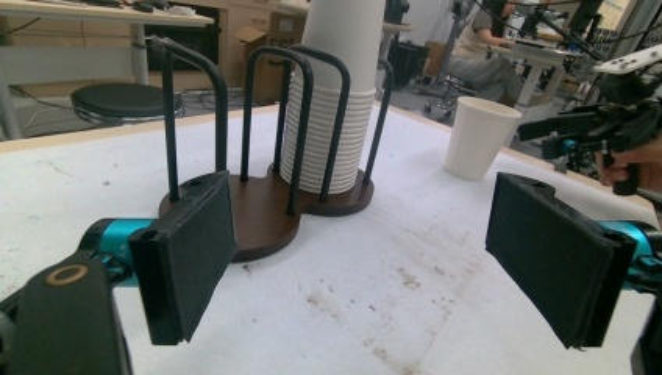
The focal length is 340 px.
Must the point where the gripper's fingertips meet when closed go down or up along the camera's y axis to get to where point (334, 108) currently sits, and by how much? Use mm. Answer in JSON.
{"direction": "up", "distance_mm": 71}

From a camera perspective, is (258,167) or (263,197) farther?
(258,167)

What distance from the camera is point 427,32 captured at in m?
3.991

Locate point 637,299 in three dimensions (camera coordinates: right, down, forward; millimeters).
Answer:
(253, 92, 278)

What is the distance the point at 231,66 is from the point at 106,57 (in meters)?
1.149

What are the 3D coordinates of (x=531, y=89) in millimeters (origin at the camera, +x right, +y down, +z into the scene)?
(1389, -677, 2335)

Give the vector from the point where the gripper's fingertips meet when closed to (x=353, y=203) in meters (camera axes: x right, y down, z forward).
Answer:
(0.011, 0.007, 0.196)

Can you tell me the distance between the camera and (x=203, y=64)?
0.565ft

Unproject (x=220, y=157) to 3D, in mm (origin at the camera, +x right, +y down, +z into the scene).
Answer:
(-64, -18, 195)

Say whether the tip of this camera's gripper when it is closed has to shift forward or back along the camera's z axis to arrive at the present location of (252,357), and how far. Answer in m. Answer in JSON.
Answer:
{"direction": "forward", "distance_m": 0.061}

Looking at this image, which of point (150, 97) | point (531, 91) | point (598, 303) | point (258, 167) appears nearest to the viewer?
point (598, 303)

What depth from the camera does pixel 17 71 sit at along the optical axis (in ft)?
5.026

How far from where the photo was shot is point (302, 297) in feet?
0.708

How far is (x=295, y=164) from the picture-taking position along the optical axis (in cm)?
25.4

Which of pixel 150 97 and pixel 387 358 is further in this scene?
pixel 150 97

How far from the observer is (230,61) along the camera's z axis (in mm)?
2758

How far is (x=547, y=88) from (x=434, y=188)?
315.2cm

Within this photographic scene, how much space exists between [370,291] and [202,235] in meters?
0.171

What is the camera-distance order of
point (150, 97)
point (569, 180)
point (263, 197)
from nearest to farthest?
point (263, 197) → point (569, 180) → point (150, 97)

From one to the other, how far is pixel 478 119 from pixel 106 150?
1.324ft

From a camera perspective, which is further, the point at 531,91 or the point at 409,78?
the point at 409,78

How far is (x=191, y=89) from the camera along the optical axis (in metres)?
2.641

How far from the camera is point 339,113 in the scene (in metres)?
0.259

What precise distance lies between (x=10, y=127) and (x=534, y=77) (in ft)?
9.487

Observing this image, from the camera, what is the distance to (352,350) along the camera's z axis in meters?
0.189

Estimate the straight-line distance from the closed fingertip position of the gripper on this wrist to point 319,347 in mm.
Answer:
110
